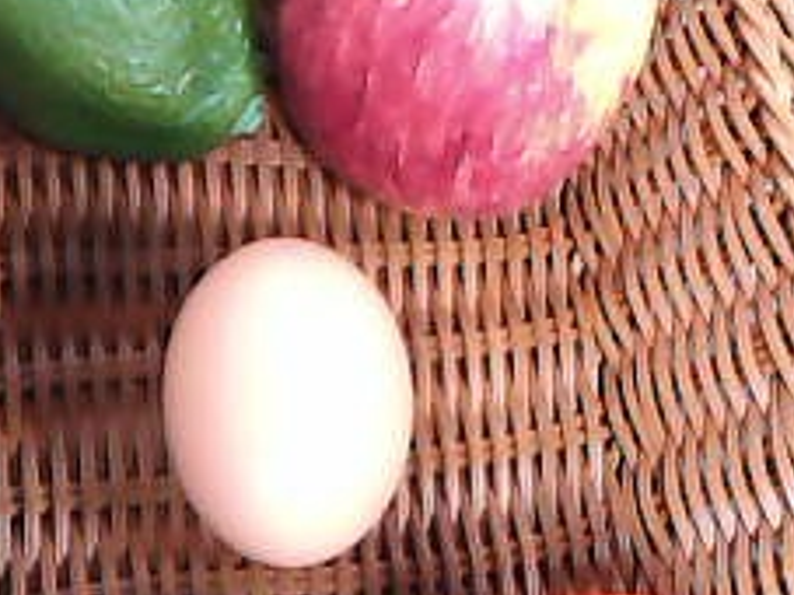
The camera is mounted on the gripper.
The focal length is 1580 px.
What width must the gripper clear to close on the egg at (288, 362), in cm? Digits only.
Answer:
4.2
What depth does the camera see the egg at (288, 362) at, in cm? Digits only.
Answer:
26.7
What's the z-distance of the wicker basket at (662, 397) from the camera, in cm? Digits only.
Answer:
31.3
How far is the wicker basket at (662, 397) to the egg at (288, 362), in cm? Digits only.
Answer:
8.4
